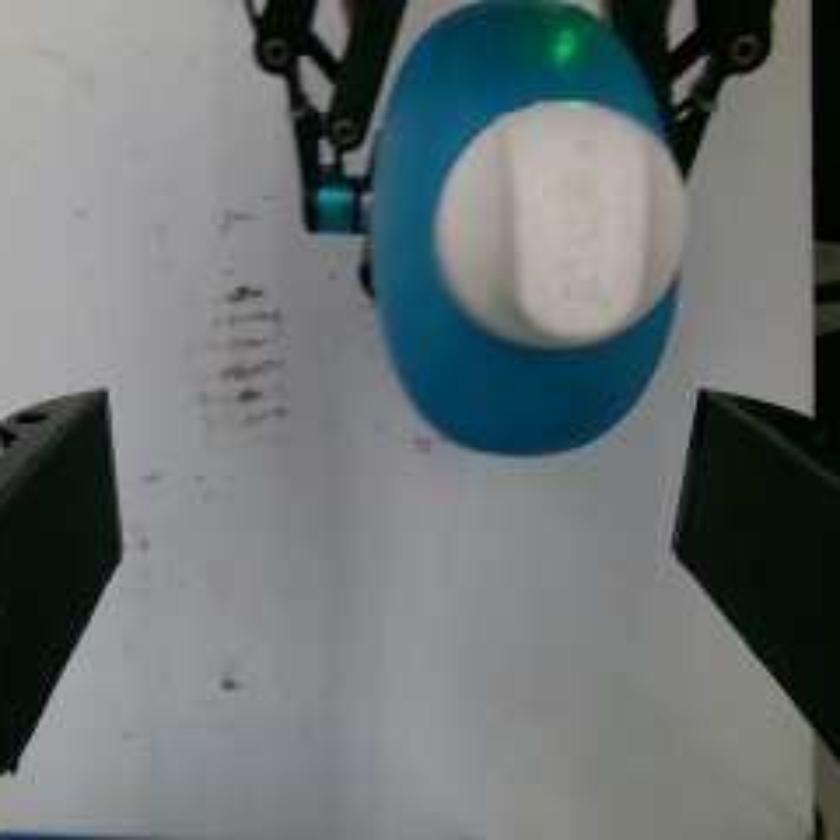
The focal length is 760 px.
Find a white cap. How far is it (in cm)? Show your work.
Location: (561, 211)
Edge pixels: (435, 225), (684, 225)
Size in pixels = 684 − 435 = 249 px
Actual size ≈ 3.2 cm
Distance = focal length × actual size / size in pixels = 760 × 3.2 / 249 = 9.8 cm
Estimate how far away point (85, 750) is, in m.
0.368
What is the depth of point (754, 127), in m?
0.309
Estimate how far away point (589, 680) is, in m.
0.335
